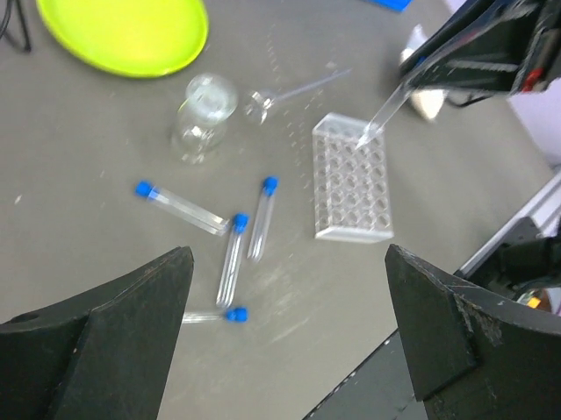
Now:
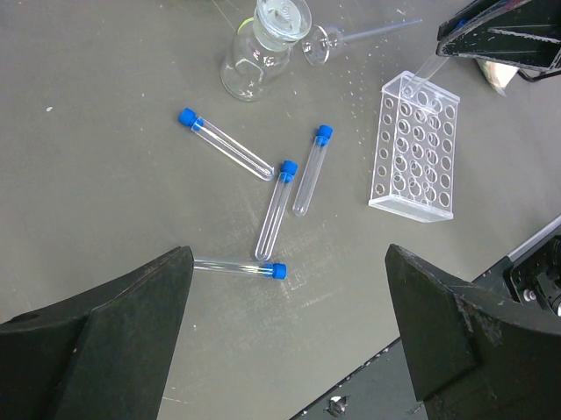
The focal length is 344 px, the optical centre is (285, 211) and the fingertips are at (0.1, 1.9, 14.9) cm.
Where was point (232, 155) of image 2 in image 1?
[187, 218]
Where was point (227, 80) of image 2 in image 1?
[177, 150]
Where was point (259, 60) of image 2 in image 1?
[200, 133]
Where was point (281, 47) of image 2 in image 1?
[214, 123]
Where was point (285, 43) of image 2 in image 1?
[217, 120]
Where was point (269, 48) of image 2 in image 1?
[205, 125]
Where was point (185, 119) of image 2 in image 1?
[142, 191]
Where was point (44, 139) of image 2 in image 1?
[15, 225]
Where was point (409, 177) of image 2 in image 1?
[347, 206]
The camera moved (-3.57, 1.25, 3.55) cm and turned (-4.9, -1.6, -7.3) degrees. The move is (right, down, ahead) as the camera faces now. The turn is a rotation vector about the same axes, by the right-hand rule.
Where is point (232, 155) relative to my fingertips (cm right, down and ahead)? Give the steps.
In image 1: (187, 218)
Lens distortion: small
Corrected for the turn = (187, 218) rotated by (4.9, 1.6, 7.3) degrees = (199, 177)
Disparity in x = 199 − 232 = -33 px
Pixels from centre = 199 − 285 = -86 px
Depth = (focal length × move right − pixels from centre × move ahead) / disparity = (344 × (-3.57) − (-86) × 3.55) / (-33) = (-1228.08 − (-305.3)) / (-33) = -922.78 / (-33) = 28.0 cm
Right of the camera = (x − centre x) × depth / focal length = (232 − 285) × 28.0 / 344 = -4.3 cm
Down from the camera = (y − centre y) × depth / focal length = (155 − 211) × 28.0 / 344 = -4.6 cm
From the fingertips = (right, down, depth) − fingertips = (-4.3, -4.6, 28.0) − (0.1, 1.9, 14.9) = (-4.4, -6.5, 13.1) cm
Between the fingers? no
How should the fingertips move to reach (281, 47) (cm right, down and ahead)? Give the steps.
In image 1: (214, 123)
Lens distortion: small
Corrected for the turn = (214, 123) rotated by (4.9, 1.6, 7.3) degrees = (236, 83)
Disparity in x = 236 − 281 = -45 px
Pixels from centre = 236 − 285 = -49 px
Depth = (focal length × move right − pixels from centre × move ahead) / disparity = (344 × (-3.57) − (-49) × 3.55) / (-45) = (-1228.08 − (-173.95)) / (-45) = -1054.13 / (-45) = 23.4 cm
Right of the camera = (x − centre x) × depth / focal length = (281 − 285) × 23.4 / 344 = -0.3 cm
Down from the camera = (y − centre y) × depth / focal length = (47 − 211) × 23.4 / 344 = -11.2 cm
From the fingertips = (right, down, depth) − fingertips = (-0.3, -11.2, 23.4) − (0.1, 1.9, 14.9) = (-0.4, -13.1, 8.5) cm
Between the fingers? no
